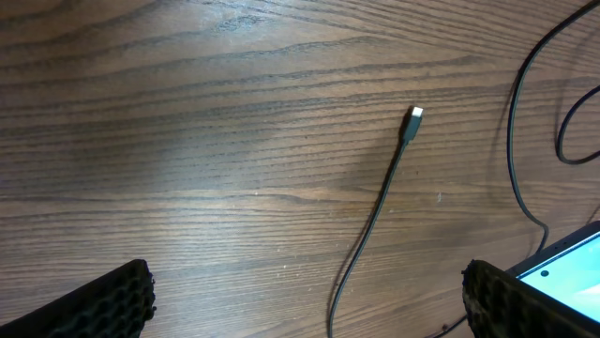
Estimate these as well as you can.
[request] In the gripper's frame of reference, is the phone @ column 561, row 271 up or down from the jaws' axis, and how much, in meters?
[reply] 0.031m down
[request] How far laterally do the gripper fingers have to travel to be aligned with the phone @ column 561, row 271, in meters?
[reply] 0.120m to the right
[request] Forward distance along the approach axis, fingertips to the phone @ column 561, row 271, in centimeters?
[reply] 3.3cm
